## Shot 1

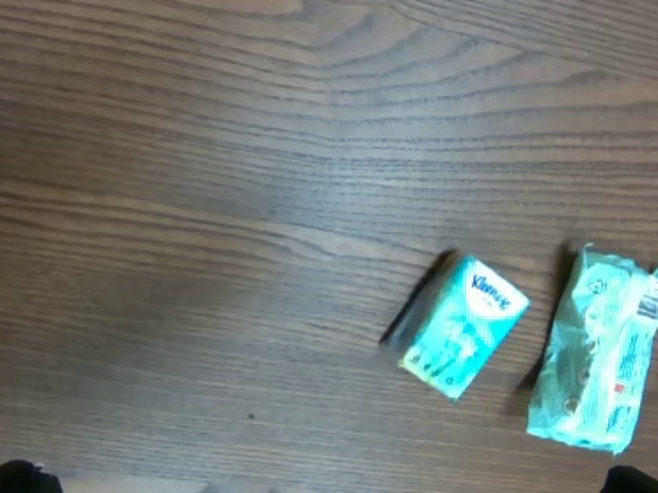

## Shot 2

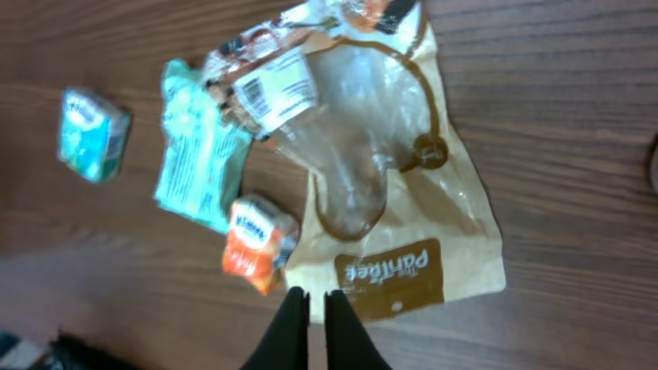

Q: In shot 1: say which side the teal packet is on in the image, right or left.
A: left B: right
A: B
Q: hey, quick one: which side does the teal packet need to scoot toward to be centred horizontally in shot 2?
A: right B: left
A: A
